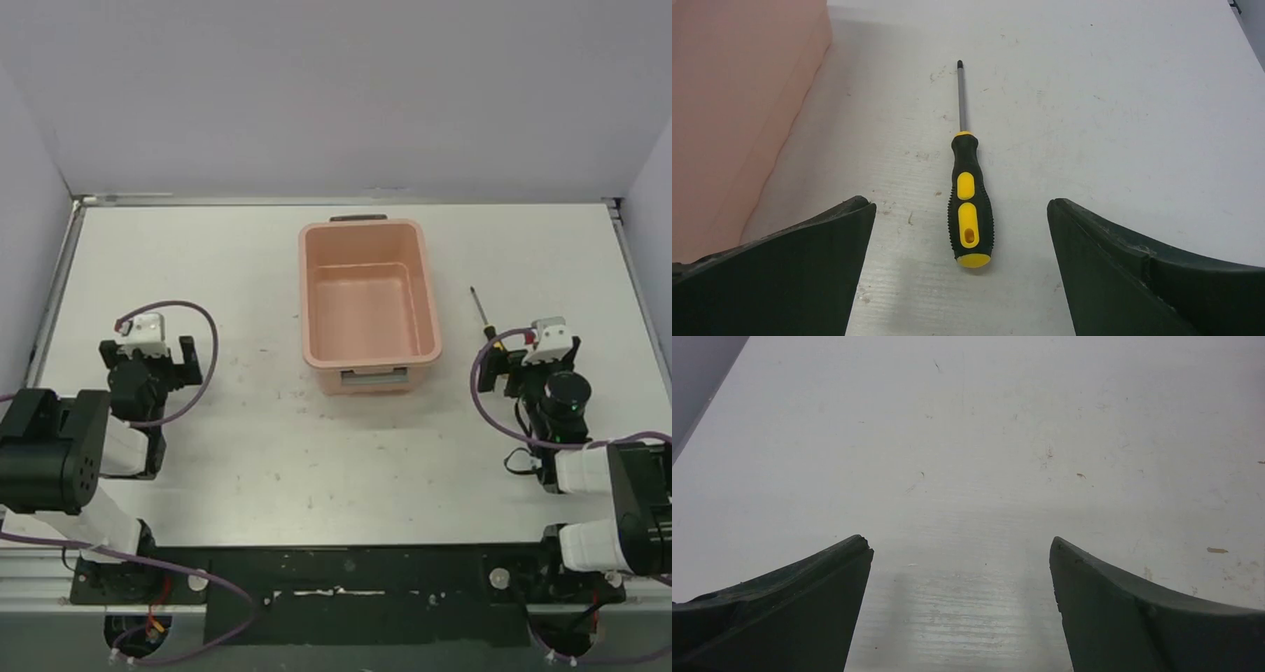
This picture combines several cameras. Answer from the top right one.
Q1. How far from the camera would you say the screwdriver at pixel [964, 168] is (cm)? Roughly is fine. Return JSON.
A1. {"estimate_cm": 22}

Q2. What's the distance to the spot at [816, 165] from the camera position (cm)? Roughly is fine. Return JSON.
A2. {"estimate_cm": 24}

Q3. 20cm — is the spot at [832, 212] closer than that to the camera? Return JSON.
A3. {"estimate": true}

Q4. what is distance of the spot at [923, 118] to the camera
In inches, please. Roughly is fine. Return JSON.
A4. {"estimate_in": 11}

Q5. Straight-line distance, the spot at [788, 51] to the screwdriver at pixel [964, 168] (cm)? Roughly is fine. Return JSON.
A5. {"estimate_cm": 16}

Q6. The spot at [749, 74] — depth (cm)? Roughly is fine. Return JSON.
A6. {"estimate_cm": 19}

